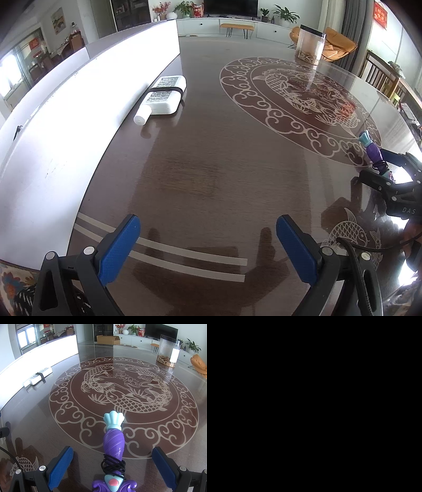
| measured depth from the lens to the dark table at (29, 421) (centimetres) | 15.6 |
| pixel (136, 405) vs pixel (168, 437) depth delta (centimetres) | 4.7 |
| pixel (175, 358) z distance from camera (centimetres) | 27.2 |
